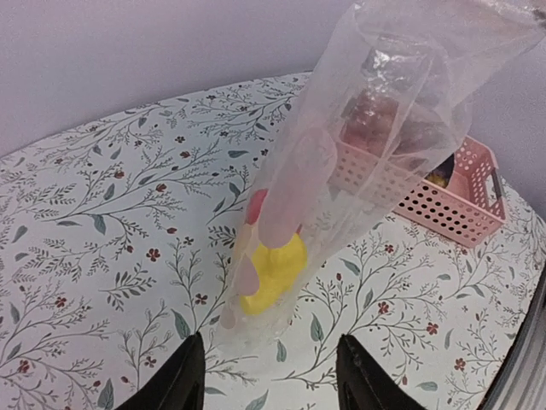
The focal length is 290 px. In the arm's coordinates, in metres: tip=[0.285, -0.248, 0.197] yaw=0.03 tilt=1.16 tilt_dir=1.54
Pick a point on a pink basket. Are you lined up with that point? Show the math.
Pink basket: at (459, 213)
Where the gripper would land if lowered straight down: (241, 387)
Offset right in the picture: about 0.286 m
Offset up in the picture: about 0.195 m
Picture right, in the arm's axes = (cos(yaw), sin(yaw)) = (cos(0.03), sin(0.03)) = (1.000, 0.030)
Picture up, in the arm's axes = (-sin(yaw), cos(yaw)) = (-0.030, 1.000)
Move = offset right * picture right + offset up * picture up = 0.286 * (1.000, 0.030) + 0.195 * (-0.030, 1.000) = (0.280, 0.204) m
New position = tip + move = (0.285, -0.248) + (0.280, 0.204) = (0.565, -0.044) m
Length of the move = sqrt(0.280^2 + 0.204^2) = 0.346 m
Lined up (within 0.02 m)? 0.346 >= 0.02, so no
